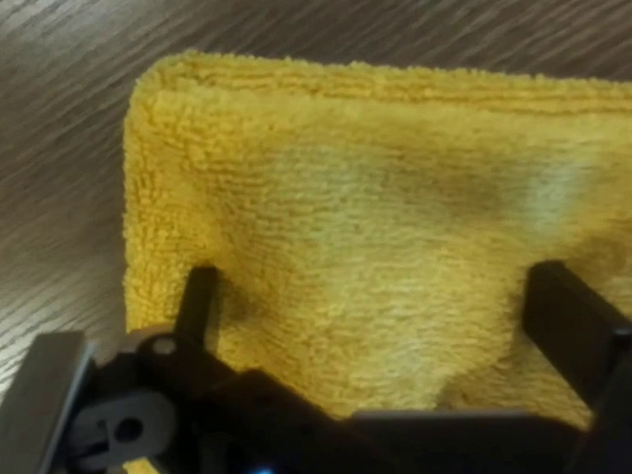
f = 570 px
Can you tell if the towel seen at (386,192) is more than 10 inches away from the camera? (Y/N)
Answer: N.
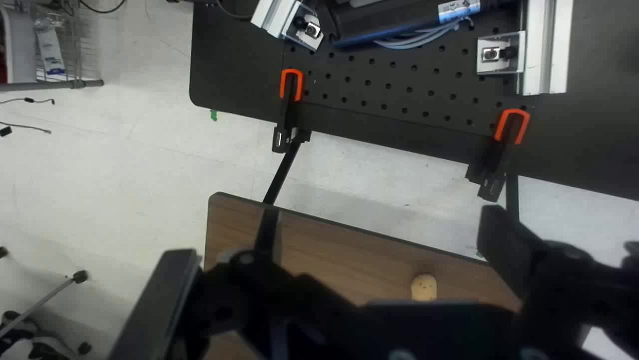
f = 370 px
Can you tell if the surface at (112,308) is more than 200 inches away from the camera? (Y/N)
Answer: N.
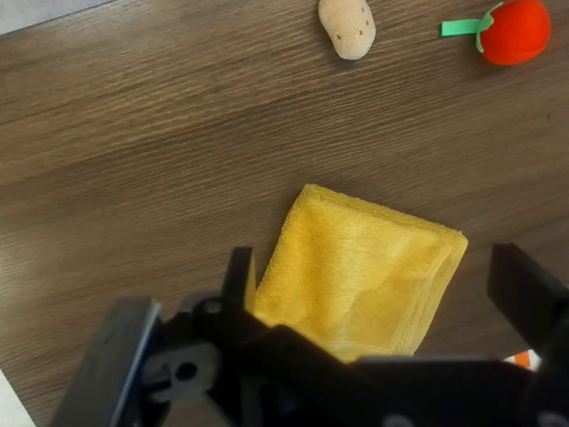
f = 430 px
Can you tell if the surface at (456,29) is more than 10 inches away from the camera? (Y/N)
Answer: Y.
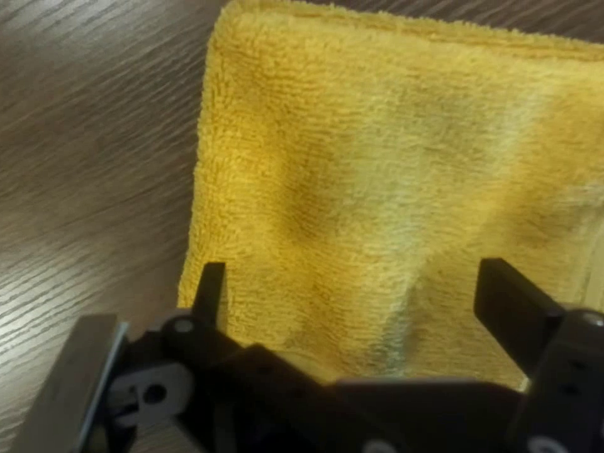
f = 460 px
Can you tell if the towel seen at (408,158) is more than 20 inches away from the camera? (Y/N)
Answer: N.
